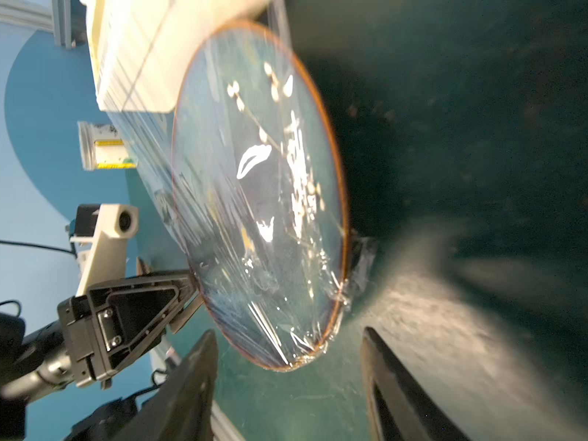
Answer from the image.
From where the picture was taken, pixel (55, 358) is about 7.9 in away.
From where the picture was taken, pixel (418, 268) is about 4.6 in away.
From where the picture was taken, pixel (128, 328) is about 7.6 in away.
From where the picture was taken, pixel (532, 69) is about 3.2 in away.
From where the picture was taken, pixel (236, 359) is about 10.6 in away.
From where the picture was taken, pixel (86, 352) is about 7.1 in away.
